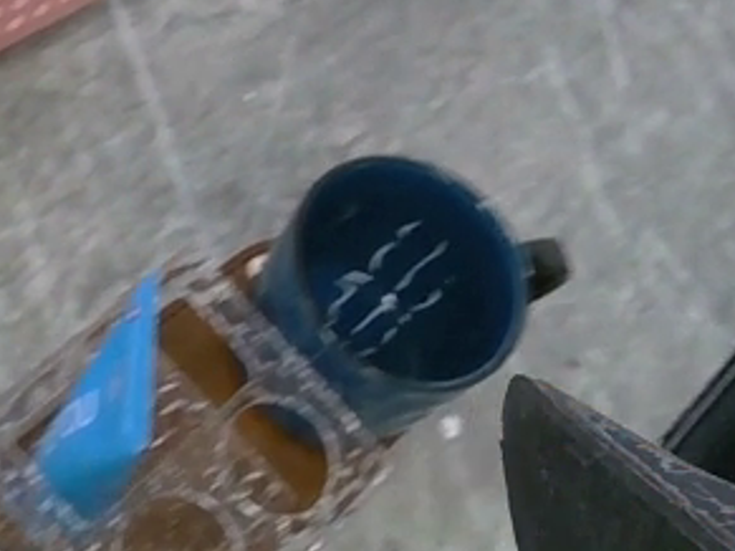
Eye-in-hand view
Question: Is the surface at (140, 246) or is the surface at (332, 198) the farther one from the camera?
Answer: The surface at (140, 246)

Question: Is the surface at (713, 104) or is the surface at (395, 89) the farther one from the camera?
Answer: The surface at (713, 104)

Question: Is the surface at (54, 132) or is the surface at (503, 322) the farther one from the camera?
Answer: The surface at (54, 132)

